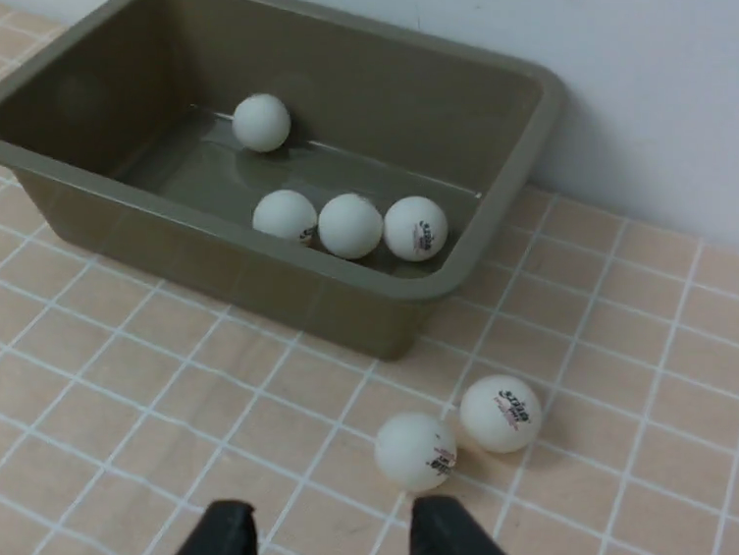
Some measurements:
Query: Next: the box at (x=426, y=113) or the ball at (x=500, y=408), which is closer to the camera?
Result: ball
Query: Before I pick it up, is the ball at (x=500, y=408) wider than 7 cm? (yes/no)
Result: No.
